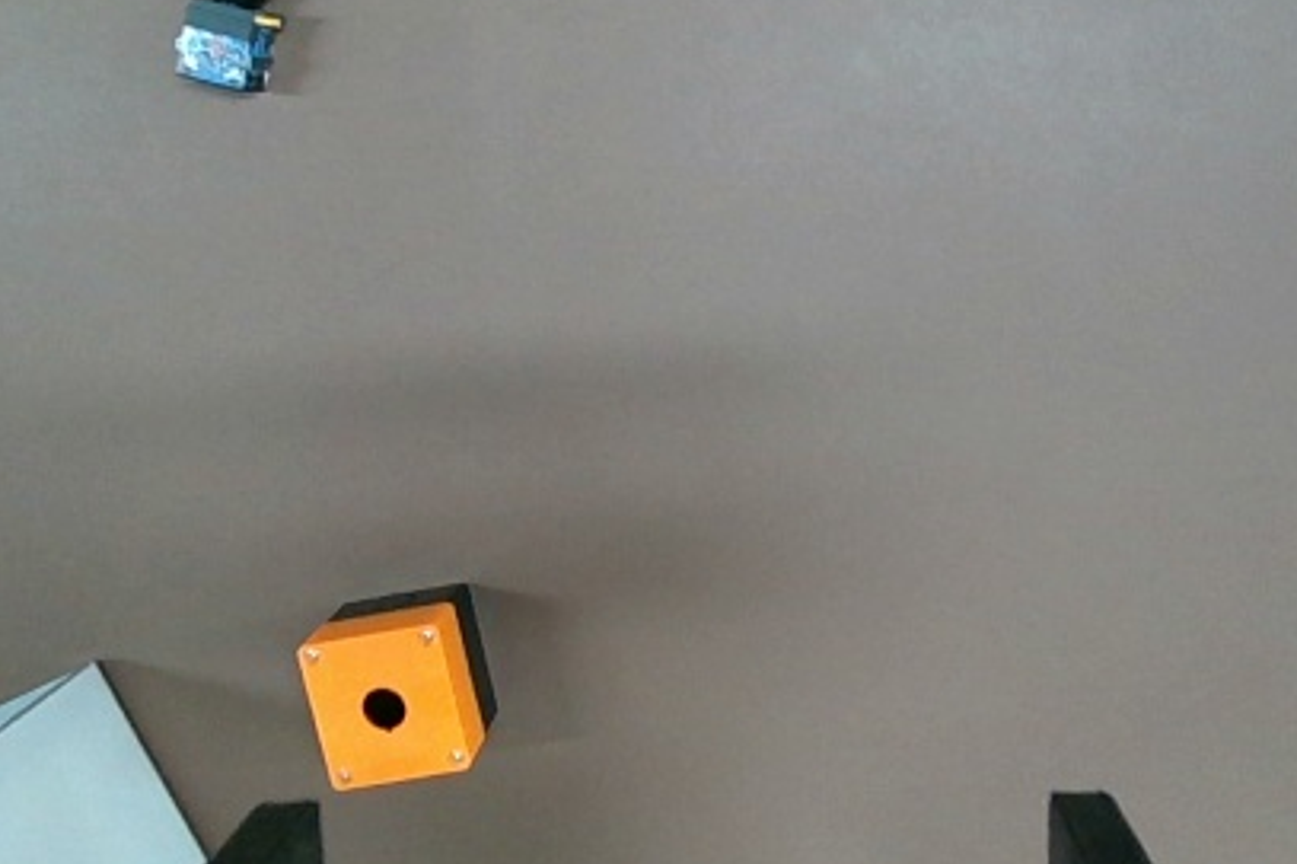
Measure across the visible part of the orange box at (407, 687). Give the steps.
Physical span ≈ 8.7 cm
Endpoints: (311, 707), (486, 671)
Span in pixels = sqrt((486 - 311)^2 + (707 - 671)^2) = 179 px
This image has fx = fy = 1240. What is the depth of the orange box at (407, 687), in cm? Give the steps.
Distance = focal length * physical span / span in pixels = 1240 * 8.7 / 179 = 60.3 cm
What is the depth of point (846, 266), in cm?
63.6
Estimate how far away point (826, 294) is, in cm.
63.8
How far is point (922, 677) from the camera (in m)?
0.673
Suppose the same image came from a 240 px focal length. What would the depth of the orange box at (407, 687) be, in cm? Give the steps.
Distance = focal length * physical span / span in pixels = 240 * 8.7 / 179 = 11.7 cm
